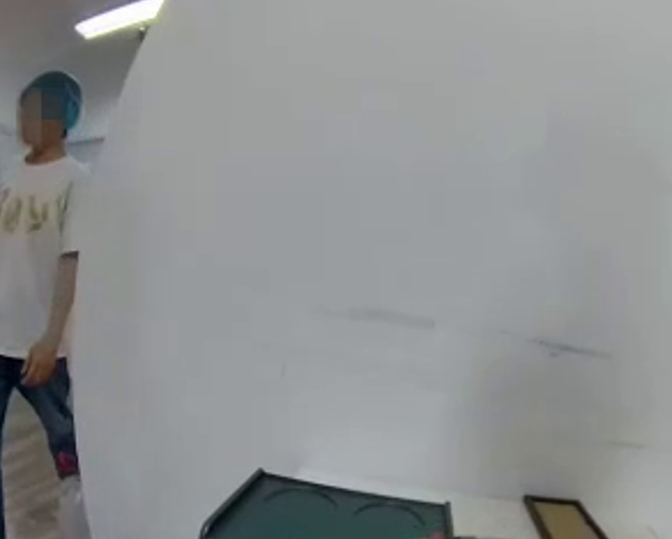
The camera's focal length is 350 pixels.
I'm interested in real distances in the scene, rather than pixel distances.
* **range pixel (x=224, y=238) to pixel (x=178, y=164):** 18.7 centimetres
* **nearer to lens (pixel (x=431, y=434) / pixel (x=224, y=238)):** pixel (x=431, y=434)
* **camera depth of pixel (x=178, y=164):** 68.8 centimetres
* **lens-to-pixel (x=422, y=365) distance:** 52.2 centimetres
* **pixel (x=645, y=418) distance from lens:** 40.3 centimetres
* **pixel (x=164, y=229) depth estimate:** 67.6 centimetres
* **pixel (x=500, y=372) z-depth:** 48.8 centimetres
